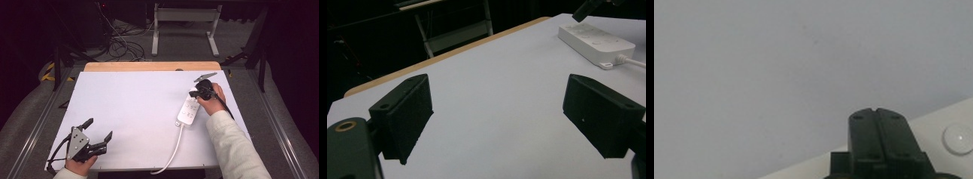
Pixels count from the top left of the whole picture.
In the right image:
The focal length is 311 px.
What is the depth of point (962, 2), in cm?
21.1
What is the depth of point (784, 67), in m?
0.19
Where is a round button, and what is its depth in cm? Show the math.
Pixel: (957, 138)
Opposite edges: (947, 128), (971, 151)
Span in pixels = sqrt((971 - 947)^2 + (151 - 128)^2) = 33 px
Actual span: about 1.5 cm
Distance = focal length * actual span / span in pixels = 311 * 1.5 / 33 = 14.1 cm
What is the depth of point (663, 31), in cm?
20.0
